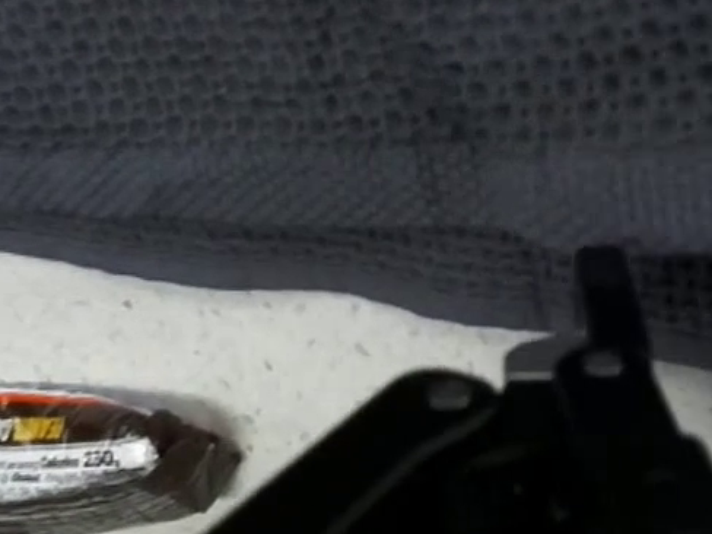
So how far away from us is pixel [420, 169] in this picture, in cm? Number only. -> 19.7
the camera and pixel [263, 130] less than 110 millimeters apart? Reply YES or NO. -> NO
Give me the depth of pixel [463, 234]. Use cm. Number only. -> 20.2
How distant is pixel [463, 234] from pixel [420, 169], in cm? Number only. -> 1.5
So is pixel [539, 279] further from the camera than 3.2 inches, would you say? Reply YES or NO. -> YES
